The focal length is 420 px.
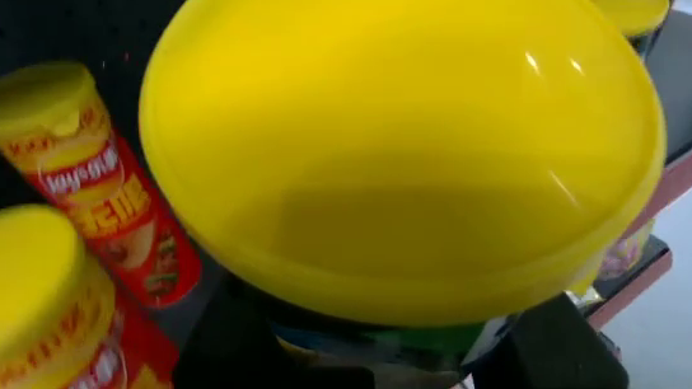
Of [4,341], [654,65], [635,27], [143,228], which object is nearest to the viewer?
[4,341]

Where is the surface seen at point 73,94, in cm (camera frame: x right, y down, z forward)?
(-16.1, -5.9, 24.1)

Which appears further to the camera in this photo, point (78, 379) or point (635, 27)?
point (635, 27)

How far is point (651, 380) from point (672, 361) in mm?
92

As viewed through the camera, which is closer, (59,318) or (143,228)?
(59,318)

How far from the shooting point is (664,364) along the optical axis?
3.732ft

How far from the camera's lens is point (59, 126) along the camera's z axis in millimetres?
240

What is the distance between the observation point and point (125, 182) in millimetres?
286

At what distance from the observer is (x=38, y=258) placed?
0.142 meters

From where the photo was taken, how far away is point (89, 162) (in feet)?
0.857

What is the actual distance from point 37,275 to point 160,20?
317mm

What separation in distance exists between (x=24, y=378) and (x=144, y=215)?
0.186 metres

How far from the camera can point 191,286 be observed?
1.225 ft

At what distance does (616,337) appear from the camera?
1.179 metres

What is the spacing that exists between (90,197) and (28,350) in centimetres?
16.6

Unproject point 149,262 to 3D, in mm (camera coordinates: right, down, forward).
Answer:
(-154, 54, 325)

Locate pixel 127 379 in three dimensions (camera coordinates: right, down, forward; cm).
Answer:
(-8.9, 7.6, 16.8)

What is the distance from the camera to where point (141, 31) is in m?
0.380

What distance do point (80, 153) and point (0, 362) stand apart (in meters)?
0.162

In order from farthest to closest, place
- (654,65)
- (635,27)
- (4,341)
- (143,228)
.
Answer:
(654,65) → (143,228) → (635,27) → (4,341)

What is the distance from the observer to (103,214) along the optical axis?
284mm

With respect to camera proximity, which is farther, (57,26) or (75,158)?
(57,26)
